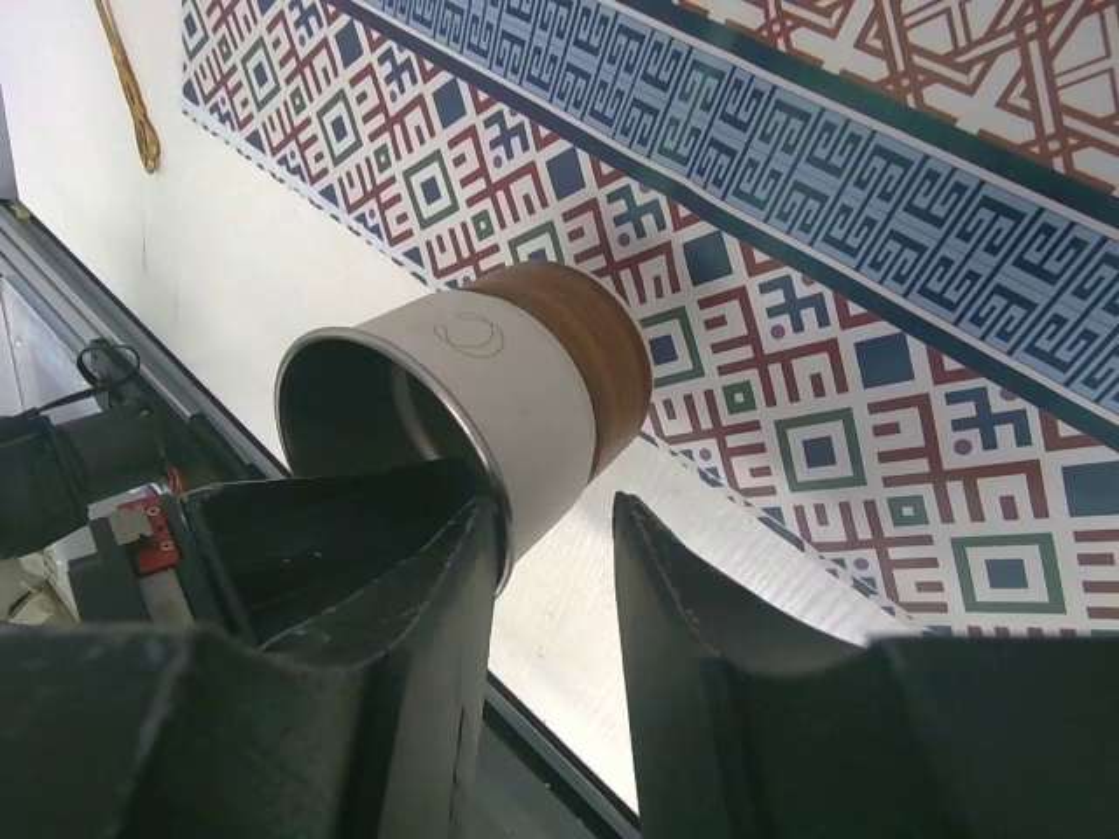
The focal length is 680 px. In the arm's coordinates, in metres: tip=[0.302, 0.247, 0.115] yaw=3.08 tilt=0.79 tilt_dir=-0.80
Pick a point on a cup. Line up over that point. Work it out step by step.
Cup: pixel (514, 374)
Going straight down, the gripper lands at: (744, 385)
Offset right in the image ~ -0.019 m
Offset up in the image ~ 0.025 m
Image right, in the arm's axes = (cos(yaw), sin(yaw)) = (cos(3.08), sin(3.08)) = (-0.998, 0.062)
Image up, in the arm's axes = (-sin(yaw), cos(yaw)) = (-0.062, -0.998)
Move = offset right * image right + offset up * image up = -0.019 * (-0.998, 0.062) + 0.025 * (-0.062, -0.998) = (0.017, -0.026) m
Goal = tip + move = (0.302, 0.247) + (0.017, -0.026) = (0.319, 0.221) m
Distance to move = sqrt(0.017**2 + (-0.026)**2) = 0.031 m
Lined up before the move (within 0.02 m)? 0.031 >= 0.02, so no
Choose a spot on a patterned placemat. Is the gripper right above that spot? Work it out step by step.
Patterned placemat: pixel (957, 502)
Going straight down, the gripper lands at: (744, 385)
Offset right in the image ~ 0.067 m
Offset up in the image ~ -0.022 m
Image right, in the arm's axes = (cos(yaw), sin(yaw)) = (cos(3.08), sin(3.08)) = (-0.998, 0.062)
Image up, in the arm's axes = (-sin(yaw), cos(yaw)) = (-0.062, -0.998)
Move = offset right * image right + offset up * image up = 0.067 * (-0.998, 0.062) + (-0.022) * (-0.062, -0.998) = (-0.066, 0.026) m
Goal = tip + move = (0.302, 0.247) + (-0.066, 0.026) = (0.236, 0.273) m
Distance to move = sqrt((-0.066)**2 + 0.026**2) = 0.071 m
Lined up (within 0.02 m)? 0.071 >= 0.02, so no
